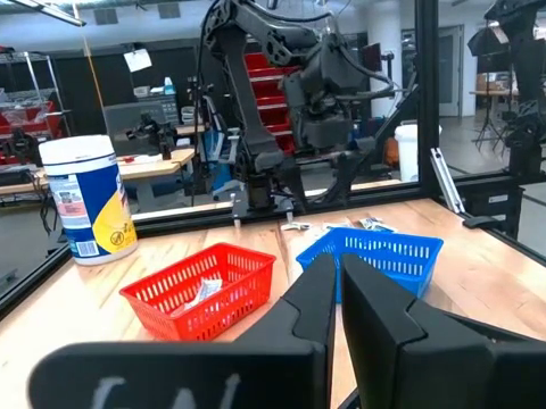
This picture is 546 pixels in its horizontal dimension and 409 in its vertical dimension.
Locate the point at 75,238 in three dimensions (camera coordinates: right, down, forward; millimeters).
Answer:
(-332, 57, 652)

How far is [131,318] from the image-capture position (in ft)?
1.597

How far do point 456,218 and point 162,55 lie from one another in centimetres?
339.8

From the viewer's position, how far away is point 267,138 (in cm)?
71.9

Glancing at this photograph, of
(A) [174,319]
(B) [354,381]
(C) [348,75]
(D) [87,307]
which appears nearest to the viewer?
(B) [354,381]

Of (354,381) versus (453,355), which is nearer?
(453,355)

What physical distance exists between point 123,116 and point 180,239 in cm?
272.1

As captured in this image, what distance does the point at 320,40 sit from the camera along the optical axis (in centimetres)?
52.2

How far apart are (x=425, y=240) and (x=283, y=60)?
318 mm

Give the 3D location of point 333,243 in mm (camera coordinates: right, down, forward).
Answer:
(85, 54, 506)

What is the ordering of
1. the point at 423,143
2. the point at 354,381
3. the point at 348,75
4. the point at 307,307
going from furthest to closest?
the point at 423,143 > the point at 348,75 > the point at 354,381 > the point at 307,307

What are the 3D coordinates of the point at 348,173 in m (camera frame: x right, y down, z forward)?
(0.118, -0.049, 0.566)

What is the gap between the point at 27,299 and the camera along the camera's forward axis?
587mm

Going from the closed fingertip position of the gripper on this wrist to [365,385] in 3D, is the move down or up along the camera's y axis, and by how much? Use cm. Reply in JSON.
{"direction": "down", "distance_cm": 2.0}

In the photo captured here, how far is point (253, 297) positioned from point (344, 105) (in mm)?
282

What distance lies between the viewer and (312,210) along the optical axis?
2.570ft

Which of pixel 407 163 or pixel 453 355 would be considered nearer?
pixel 453 355

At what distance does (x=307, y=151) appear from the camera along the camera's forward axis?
0.548 meters

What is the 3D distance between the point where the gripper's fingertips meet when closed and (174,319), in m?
0.301

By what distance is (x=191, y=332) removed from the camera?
383mm

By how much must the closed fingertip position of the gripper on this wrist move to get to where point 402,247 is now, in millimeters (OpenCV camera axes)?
(148, 35, 356)

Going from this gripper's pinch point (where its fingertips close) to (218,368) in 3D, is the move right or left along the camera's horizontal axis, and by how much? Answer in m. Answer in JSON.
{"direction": "left", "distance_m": 0.025}

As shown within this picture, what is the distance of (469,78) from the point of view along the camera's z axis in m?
3.406

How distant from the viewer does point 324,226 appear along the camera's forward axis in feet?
2.278

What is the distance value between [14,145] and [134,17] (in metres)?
1.606

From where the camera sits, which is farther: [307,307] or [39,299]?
[39,299]

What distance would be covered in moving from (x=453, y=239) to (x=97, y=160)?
23.41 inches
